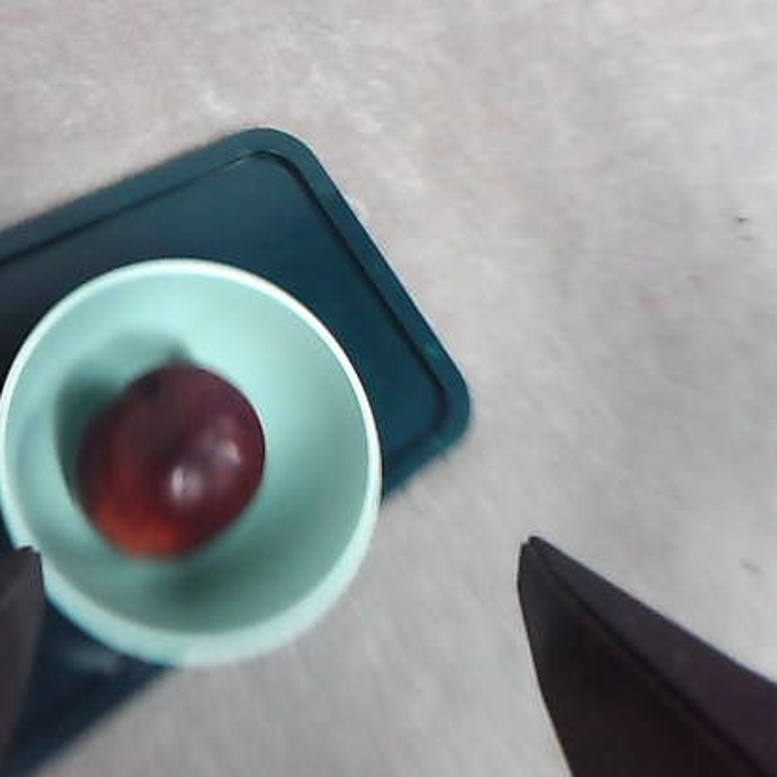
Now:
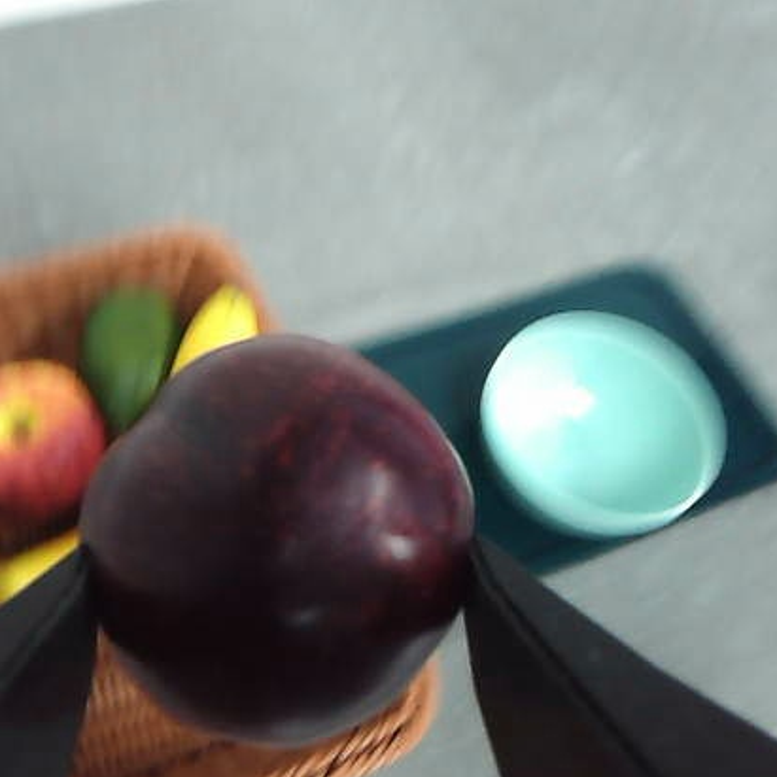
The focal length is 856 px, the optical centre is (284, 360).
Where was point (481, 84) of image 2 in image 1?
out of view
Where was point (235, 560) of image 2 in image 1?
moved
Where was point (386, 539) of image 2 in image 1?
moved
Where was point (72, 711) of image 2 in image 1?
on the gripper
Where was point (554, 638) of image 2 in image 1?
on the gripper
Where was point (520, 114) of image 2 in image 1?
out of view
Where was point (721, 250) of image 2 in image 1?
[373, 99]
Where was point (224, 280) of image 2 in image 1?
out of view
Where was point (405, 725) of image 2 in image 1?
out of view
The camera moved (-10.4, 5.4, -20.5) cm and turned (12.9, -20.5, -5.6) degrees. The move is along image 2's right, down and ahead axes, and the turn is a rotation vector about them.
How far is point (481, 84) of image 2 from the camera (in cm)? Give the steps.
In image 1: out of view, so can't triangulate
Depth by eye ~ 66.2 cm
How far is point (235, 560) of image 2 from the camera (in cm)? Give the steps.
In image 1: it moved, so can't triangulate
Depth by eye ~ 9.9 cm
